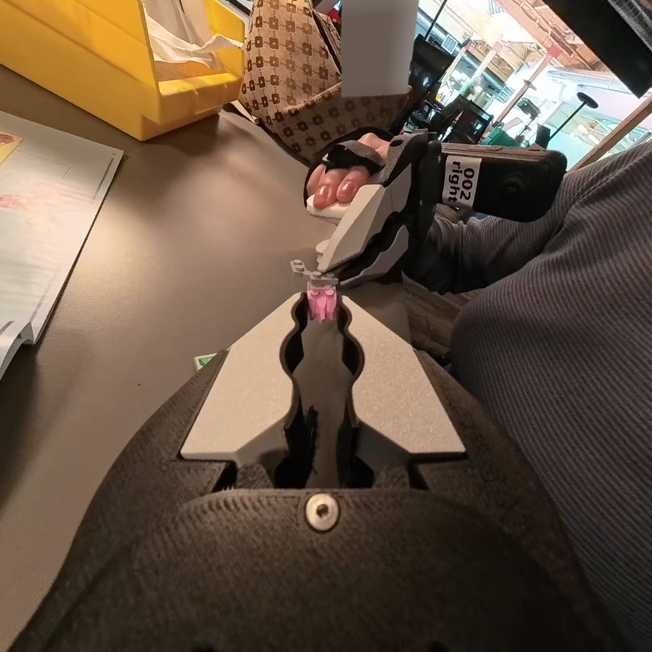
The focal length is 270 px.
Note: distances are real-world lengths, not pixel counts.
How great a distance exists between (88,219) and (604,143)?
5.584 m

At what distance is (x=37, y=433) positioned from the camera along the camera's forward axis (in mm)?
111

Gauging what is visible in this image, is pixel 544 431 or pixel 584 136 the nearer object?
pixel 544 431

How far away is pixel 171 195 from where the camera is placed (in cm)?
23.6

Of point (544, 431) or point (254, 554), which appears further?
point (544, 431)

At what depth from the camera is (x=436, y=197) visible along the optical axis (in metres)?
0.243

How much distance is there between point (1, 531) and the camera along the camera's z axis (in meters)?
0.093

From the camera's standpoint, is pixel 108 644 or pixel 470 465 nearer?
pixel 108 644

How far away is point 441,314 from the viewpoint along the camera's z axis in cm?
186.5

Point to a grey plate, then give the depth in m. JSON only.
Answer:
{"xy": [310, 273], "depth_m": 0.155}

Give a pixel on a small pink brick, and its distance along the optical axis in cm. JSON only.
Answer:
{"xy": [322, 306], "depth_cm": 14.6}

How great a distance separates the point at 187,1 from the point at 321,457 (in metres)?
0.488

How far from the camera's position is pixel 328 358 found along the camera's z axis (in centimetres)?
21.0

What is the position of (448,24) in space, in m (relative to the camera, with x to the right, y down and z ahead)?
(1.998, -4.906, 4.453)

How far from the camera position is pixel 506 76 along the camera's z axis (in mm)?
4815

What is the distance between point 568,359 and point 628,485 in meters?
0.079

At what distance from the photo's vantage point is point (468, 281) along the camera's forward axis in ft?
1.314

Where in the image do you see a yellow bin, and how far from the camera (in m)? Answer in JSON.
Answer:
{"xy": [169, 70], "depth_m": 0.265}

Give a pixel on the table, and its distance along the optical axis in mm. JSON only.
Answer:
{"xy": [158, 247], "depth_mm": 197}

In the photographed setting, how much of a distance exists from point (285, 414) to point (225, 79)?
16.70 inches

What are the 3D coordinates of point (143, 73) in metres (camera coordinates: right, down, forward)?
(-0.145, -0.201, 0.217)
